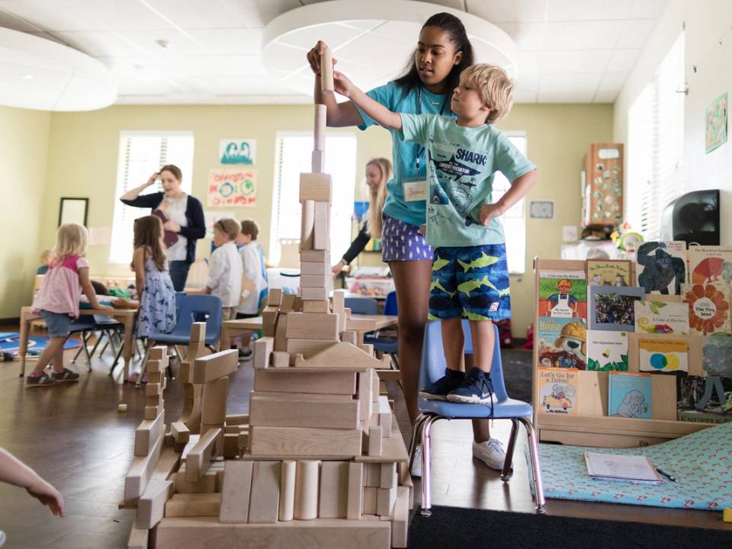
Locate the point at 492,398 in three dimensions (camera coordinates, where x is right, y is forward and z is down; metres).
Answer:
(0.34, 1.59, 0.34)

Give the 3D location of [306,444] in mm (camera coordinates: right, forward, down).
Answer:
(-130, 1284, 369)

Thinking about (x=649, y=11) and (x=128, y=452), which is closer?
(x=128, y=452)

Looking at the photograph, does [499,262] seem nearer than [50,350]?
Yes

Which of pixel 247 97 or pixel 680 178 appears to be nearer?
pixel 680 178

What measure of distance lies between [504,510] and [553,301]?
3.70ft

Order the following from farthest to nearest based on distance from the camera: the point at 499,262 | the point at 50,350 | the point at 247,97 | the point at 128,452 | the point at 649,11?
1. the point at 247,97
2. the point at 649,11
3. the point at 50,350
4. the point at 128,452
5. the point at 499,262

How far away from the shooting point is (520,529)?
1.51 metres

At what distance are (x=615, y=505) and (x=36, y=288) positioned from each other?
293 inches

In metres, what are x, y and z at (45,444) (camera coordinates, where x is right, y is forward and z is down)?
(-1.22, 2.27, 0.65)

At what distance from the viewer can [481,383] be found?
1626 mm

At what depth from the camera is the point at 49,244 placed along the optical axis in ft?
27.0

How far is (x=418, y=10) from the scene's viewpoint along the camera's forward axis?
182 inches

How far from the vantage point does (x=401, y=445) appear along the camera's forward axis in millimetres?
1367

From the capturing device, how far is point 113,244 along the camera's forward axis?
26.4 feet

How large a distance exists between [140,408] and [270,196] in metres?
4.99

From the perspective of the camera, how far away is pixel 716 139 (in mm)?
3093

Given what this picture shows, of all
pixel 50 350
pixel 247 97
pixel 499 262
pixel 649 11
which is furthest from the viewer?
pixel 247 97

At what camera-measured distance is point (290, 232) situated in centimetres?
772

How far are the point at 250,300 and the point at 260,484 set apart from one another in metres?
3.76

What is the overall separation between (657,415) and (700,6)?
8.76ft

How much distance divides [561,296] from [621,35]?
3.82m

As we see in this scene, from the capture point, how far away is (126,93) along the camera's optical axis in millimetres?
7634
